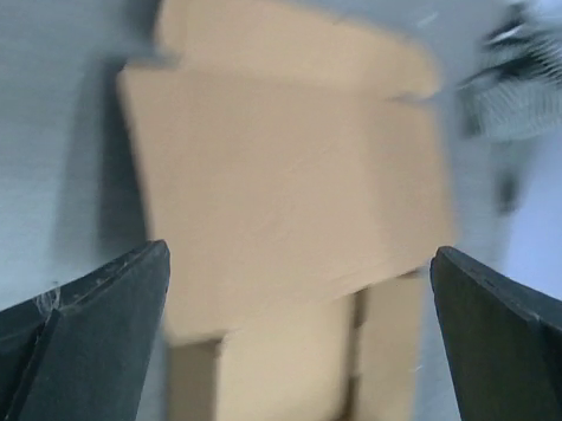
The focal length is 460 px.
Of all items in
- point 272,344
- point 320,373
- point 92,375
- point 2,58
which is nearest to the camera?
point 92,375

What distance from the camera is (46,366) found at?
0.270 ft

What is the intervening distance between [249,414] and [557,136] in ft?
2.330

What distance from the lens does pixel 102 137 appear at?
279 mm

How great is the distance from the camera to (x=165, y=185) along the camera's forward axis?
26.6cm

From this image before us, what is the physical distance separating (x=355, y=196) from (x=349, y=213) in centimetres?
1.8

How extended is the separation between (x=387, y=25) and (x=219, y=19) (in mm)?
206

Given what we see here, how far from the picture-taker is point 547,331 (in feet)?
0.255

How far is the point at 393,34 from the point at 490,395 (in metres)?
0.425

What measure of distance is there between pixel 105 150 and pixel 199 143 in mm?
56

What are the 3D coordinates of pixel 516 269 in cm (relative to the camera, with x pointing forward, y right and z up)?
(84.2, 43.8, -10.9)

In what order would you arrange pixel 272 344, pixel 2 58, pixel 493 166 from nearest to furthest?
1. pixel 2 58
2. pixel 272 344
3. pixel 493 166

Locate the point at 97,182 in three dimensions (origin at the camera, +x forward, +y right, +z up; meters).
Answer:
(0.282, -0.110, 0.017)

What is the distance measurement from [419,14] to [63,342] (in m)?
0.499

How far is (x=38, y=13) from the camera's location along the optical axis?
243mm

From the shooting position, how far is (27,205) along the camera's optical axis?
0.258m

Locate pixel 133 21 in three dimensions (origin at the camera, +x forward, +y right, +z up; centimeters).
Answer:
(27.7, -8.9, 11.3)

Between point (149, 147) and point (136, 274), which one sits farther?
point (149, 147)

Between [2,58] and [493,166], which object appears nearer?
[2,58]

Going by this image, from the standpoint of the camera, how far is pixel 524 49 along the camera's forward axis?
25.03 inches

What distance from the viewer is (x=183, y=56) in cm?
30.5

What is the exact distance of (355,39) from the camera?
16.54 inches

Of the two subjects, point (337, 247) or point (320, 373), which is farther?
point (320, 373)
